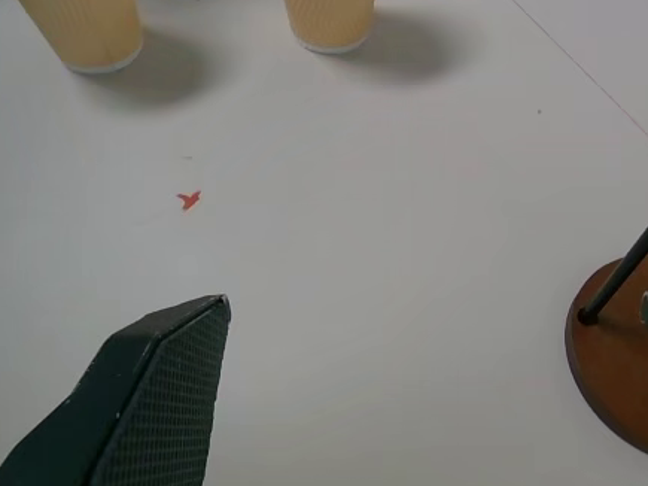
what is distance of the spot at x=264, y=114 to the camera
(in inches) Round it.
The camera is 14 in from the spot at x=264, y=114.

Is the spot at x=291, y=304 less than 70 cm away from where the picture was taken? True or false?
true

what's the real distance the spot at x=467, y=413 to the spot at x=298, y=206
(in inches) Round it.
approx 5 in

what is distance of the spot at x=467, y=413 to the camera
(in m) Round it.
Depth: 0.26 m.

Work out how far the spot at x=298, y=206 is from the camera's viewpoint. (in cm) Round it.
It's about 32 cm away.

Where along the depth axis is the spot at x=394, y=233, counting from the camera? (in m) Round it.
It's about 0.31 m away.

